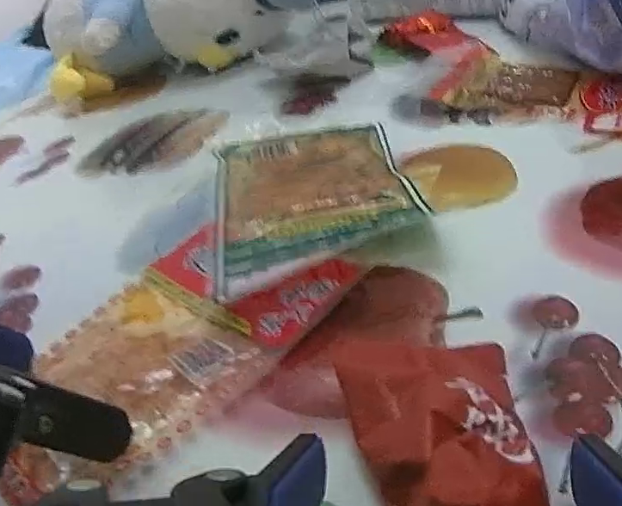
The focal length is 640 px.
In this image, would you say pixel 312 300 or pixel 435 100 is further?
pixel 435 100

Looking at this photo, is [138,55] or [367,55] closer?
[367,55]

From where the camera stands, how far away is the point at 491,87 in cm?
39.3

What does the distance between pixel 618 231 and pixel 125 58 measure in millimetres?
429

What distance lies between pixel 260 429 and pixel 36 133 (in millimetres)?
413

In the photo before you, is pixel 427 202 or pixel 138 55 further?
pixel 138 55

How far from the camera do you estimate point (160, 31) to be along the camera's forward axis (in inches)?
19.78

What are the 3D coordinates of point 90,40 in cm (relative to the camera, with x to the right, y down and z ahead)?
(-18.8, -17.4, 49.0)

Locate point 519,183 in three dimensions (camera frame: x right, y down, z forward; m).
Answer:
(0.104, -0.036, 0.310)

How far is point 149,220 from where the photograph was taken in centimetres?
34.8

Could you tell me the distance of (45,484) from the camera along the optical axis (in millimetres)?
203

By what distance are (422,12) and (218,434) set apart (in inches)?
16.11

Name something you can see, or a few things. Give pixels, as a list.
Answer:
- crumpled red snack bag [464,451]

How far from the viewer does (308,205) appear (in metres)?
0.30

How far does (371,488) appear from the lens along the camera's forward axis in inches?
7.11

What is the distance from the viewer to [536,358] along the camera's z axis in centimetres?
21.1

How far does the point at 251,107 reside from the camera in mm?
454

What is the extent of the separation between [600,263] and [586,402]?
0.258ft
